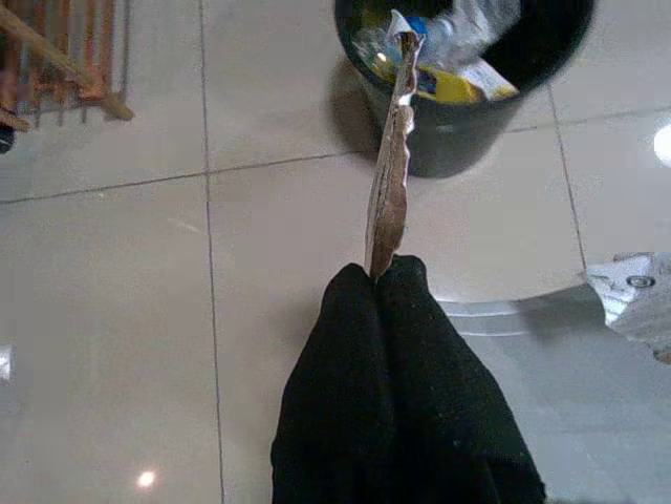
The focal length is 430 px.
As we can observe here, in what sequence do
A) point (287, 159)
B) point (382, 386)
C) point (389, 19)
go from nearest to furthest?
point (382, 386) < point (389, 19) < point (287, 159)

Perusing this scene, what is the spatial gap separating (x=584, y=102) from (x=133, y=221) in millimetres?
738

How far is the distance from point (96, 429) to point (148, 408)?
0.087 metres

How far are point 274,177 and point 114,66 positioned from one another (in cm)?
36.2

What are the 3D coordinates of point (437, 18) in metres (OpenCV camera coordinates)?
(0.127, -0.296, 0.532)

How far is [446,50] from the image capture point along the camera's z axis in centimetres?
52.4

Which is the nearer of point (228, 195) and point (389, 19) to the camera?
point (389, 19)

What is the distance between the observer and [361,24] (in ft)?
1.629

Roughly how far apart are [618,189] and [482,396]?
2.278 feet

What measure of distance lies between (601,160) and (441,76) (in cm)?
30.8

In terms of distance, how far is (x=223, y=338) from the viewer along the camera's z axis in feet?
2.104

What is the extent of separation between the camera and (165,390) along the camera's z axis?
0.638 meters

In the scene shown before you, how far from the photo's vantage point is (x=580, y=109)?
25.46 inches

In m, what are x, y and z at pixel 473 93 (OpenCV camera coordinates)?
(0.158, -0.185, 0.492)

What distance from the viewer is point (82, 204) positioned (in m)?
0.701

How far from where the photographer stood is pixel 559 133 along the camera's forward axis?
645mm

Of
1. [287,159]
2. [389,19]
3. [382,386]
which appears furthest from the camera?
[287,159]

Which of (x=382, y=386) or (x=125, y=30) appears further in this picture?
(x=125, y=30)

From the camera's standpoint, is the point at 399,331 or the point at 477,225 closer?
the point at 399,331

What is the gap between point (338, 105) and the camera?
67.3 centimetres

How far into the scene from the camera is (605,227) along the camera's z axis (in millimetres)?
613

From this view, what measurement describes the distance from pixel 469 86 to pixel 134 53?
585 mm

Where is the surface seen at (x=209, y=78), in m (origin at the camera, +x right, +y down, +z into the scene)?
(-0.217, -0.293, 0.710)
